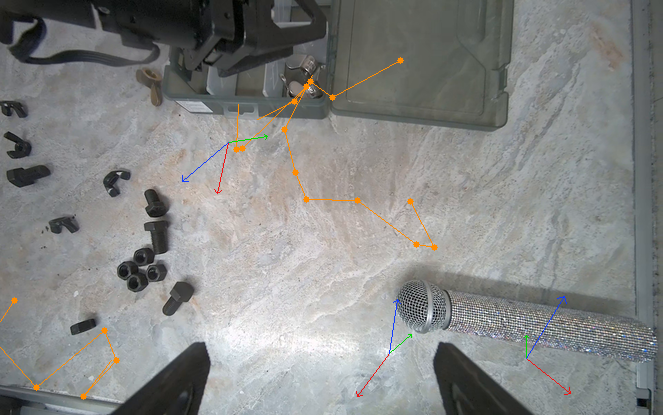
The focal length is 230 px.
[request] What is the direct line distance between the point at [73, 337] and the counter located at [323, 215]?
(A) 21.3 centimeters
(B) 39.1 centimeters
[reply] B
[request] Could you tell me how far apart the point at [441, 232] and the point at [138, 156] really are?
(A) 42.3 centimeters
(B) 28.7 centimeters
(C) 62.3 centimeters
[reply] A
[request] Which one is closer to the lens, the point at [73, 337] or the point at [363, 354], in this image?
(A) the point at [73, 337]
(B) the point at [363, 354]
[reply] B
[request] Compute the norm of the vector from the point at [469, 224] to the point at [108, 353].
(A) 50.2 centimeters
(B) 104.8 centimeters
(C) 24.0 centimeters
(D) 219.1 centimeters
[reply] A
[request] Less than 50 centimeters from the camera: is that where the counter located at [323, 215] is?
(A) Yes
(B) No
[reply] A
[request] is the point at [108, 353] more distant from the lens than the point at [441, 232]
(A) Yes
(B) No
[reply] A
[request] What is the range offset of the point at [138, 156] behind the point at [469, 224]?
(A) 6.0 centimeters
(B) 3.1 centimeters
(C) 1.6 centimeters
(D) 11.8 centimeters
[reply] A
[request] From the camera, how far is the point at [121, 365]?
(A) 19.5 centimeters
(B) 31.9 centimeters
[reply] B
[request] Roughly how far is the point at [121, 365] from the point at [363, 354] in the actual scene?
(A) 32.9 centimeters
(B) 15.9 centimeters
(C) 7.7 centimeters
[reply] A
